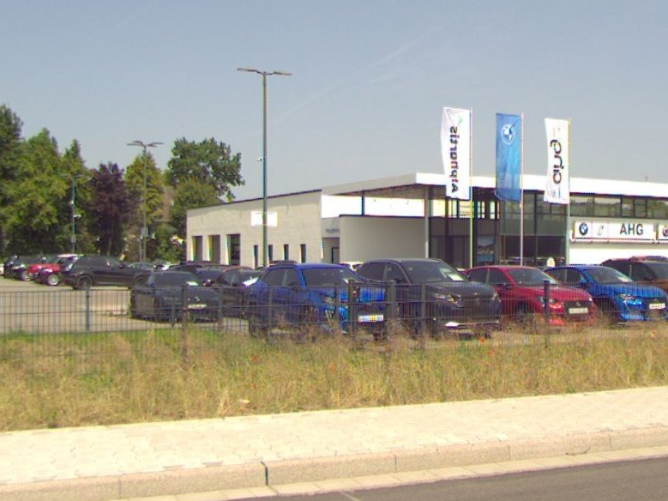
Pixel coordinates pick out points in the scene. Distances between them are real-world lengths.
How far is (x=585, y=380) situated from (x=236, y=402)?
13.1ft

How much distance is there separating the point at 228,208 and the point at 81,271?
32925 millimetres

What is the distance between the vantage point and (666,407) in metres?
8.15

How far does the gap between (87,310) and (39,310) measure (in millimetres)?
1502

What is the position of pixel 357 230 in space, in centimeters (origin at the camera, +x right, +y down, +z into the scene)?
(162, -126, 5585)

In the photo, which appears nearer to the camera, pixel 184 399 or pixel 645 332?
pixel 184 399

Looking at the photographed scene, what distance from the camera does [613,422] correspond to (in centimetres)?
748

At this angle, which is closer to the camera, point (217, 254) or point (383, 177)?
point (383, 177)

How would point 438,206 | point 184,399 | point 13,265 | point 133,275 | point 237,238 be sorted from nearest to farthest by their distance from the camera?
point 184,399 → point 133,275 → point 13,265 → point 438,206 → point 237,238

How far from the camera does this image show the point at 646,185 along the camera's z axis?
55.5 m

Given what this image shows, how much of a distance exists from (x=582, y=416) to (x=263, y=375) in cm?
312

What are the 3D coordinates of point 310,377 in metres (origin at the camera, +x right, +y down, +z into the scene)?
(-0.23, 1.25, 8.76)

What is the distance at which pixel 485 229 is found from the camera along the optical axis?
200 feet

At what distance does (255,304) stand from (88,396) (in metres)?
9.60

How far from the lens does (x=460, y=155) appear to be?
35399 mm

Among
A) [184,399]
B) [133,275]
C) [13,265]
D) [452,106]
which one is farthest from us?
[13,265]

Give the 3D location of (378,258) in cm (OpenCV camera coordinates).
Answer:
(304, 51, 5653)

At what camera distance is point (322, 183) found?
185ft

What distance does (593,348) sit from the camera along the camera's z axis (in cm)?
973

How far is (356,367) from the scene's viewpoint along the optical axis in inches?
388

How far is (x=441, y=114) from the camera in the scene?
1371 inches

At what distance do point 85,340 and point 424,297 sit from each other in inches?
384
